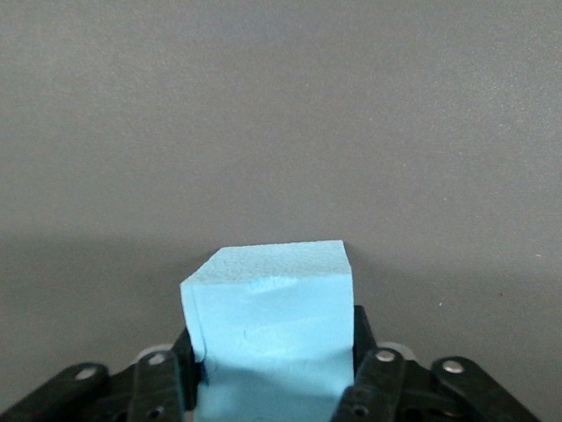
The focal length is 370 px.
- Shift needed to aim at the blue block near (269, 315), excluding any forward motion?
- It needs 0.2 cm to the left and 2.7 cm up.
